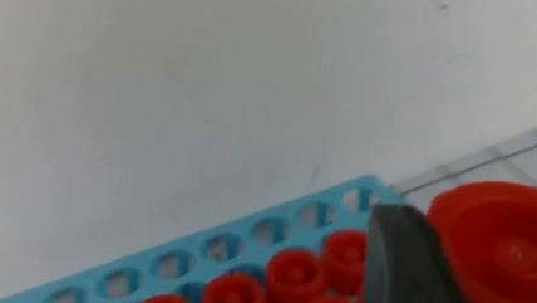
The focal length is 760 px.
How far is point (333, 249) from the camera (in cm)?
36.9
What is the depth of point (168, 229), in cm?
51.8
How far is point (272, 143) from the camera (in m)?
0.528
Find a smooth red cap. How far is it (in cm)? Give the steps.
Position in the image: (295, 277)
Endpoints: (266, 283), (325, 283)
Apparent size = 325 - 266 = 59 px
Physical size ~ 2.7 cm
Distance = focal length * physical size / apparent size = 760 * 2.7 / 59 = 34.8 cm
